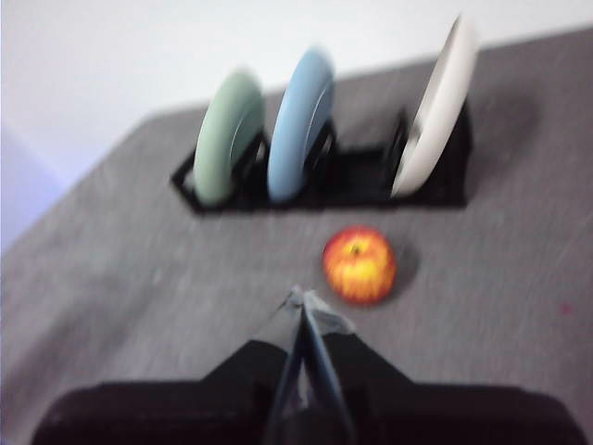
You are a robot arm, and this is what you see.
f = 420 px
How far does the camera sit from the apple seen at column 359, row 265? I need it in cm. About 37.9 centimetres.
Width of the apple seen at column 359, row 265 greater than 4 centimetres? yes
